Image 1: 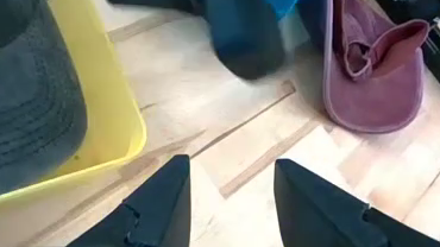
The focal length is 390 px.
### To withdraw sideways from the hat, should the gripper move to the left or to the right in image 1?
left

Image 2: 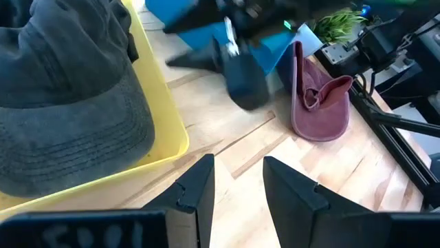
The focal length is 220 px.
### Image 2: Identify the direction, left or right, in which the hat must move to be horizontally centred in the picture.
left

